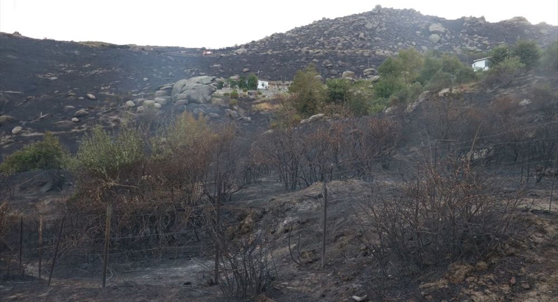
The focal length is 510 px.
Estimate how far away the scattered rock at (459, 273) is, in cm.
717.6
